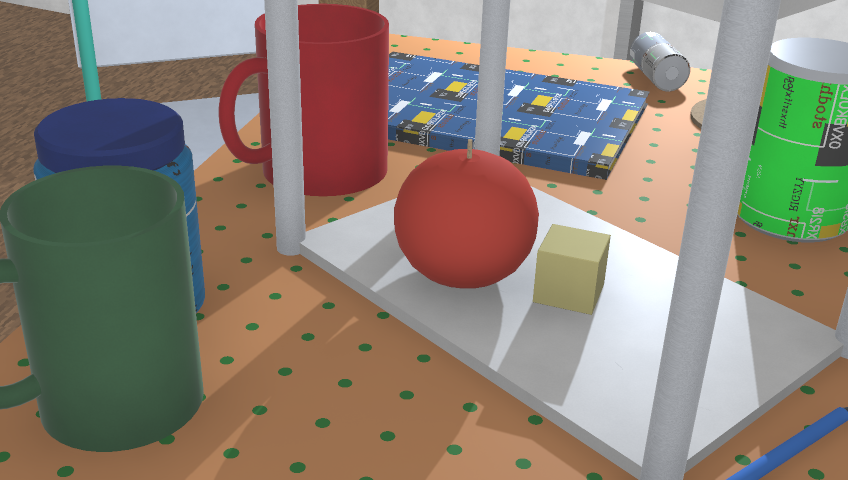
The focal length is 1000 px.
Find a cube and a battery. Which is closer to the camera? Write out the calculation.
Cube: pixel (571, 268), depth ≈ 52.1 cm
Battery: pixel (660, 61), depth ≈ 83.3 cm
Compare the depths: 52.1 < 83.3
Closer to the camera: cube
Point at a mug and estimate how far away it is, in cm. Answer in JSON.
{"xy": [327, 99], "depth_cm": 62.6}
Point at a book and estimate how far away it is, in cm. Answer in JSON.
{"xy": [531, 114], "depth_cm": 76.4}
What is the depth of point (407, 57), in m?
0.87
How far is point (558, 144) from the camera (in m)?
0.72
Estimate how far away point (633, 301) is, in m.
0.54
